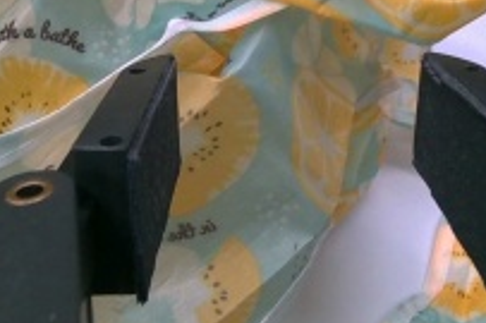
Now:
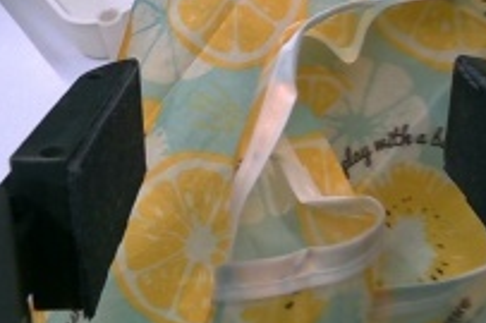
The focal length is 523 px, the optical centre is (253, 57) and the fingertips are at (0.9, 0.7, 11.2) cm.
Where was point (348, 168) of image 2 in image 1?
out of view
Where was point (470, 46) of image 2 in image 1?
out of view
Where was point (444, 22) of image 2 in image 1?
out of view
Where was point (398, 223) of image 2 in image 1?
[19, 119]
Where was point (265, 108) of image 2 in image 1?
out of view
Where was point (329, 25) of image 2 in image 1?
out of view
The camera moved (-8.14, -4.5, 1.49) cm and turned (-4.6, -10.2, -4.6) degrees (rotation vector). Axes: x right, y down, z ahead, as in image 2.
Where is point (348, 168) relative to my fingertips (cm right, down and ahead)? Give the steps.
Same point in image 1: out of view, so can't triangulate
Depth by eye: about 14.3 cm
Right of the camera = (x - centre x) * depth / focal length = (348 - 253) * 14.3 / 523 = 2.6 cm
Down from the camera = (y - centre y) * depth / focal length = (168 - 57) * 14.3 / 523 = 3.0 cm
Offset = (right, down, depth) - fingertips = (2.6, 3.0, 14.3) - (0.9, 0.7, 11.2) = (1.7, 2.3, 3.1) cm
Is that point where the fingertips would close? no
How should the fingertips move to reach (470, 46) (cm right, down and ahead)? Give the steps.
Same point in image 1: out of view, so can't triangulate
Depth by eye: about 14.2 cm
Right of the camera = (x - centre x) * depth / focal length = (470 - 253) * 14.2 / 523 = 5.9 cm
Down from the camera = (y - centre y) * depth / focal length = (46 - 57) * 14.2 / 523 = -0.3 cm
Offset = (right, down, depth) - fingertips = (5.9, -0.3, 14.2) - (0.9, 0.7, 11.2) = (5.0, -1.0, 3.0) cm
Is that point where the fingertips would close? no
